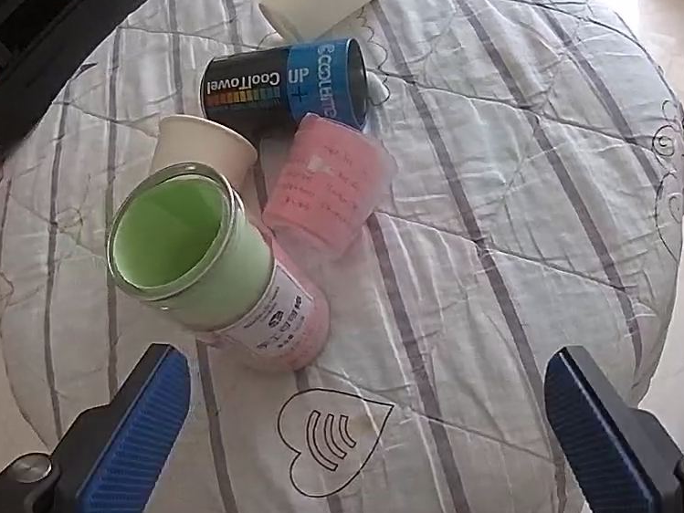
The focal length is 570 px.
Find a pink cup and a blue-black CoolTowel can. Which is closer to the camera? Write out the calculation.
Pink cup: pixel (336, 174), depth ≈ 32.3 cm
Blue-black CoolTowel can: pixel (260, 92), depth ≈ 37.1 cm
Comparison: 32.3 < 37.1
Answer: pink cup
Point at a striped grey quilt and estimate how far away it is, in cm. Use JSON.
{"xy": [529, 228], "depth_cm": 33.7}
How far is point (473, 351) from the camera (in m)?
0.306
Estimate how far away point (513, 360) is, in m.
0.299
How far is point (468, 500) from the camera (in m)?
0.272
